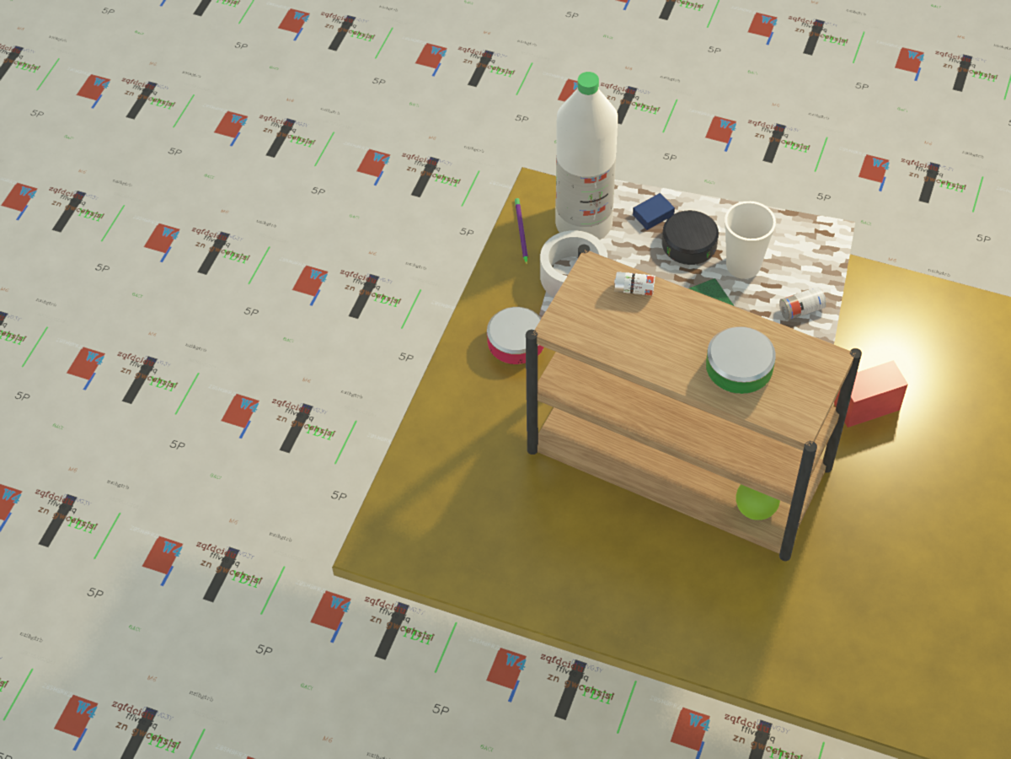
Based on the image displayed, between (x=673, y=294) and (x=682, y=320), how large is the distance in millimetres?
42

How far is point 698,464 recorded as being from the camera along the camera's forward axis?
231.1 centimetres

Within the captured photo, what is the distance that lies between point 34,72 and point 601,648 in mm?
2509

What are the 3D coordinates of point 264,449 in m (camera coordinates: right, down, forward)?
(-0.492, 0.142, 3.589)

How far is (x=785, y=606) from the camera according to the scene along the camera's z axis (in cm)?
234.5

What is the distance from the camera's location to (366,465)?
356.2 cm

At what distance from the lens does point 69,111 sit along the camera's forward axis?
412.8 cm

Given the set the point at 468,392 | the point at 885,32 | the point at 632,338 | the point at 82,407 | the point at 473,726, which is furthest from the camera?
the point at 885,32

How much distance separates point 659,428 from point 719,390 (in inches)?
5.89

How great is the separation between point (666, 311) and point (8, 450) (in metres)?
1.81

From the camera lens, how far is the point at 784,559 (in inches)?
93.69

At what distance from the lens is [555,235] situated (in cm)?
264.5

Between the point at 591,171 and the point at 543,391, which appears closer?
the point at 543,391

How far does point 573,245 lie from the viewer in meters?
2.66

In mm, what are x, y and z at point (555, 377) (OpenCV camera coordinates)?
(68, -3, 2381)

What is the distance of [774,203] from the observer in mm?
3933

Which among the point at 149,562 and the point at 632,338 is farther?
the point at 149,562
